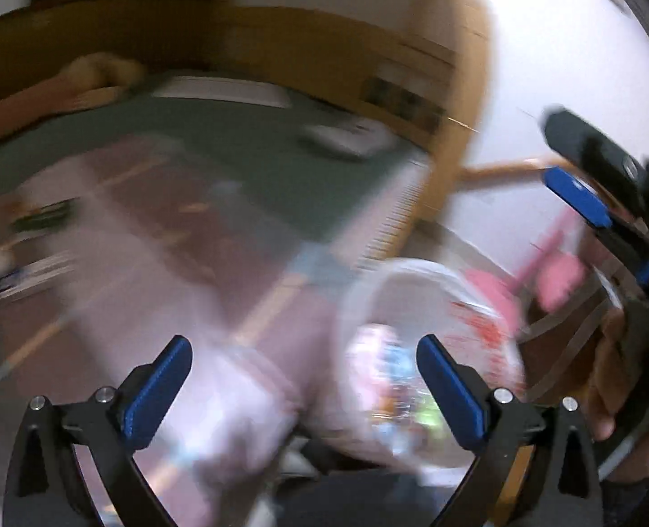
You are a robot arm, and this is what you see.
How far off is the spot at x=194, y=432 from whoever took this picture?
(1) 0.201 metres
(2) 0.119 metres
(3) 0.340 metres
(1)

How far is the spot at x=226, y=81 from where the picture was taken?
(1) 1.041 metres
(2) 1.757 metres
(1)

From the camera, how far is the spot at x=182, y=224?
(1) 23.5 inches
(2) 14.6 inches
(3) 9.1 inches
(2)

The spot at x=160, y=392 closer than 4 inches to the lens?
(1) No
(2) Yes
(2)

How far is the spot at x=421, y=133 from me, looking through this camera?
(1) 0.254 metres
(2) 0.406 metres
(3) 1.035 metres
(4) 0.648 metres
(3)

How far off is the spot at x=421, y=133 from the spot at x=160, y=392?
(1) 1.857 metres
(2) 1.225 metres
(2)

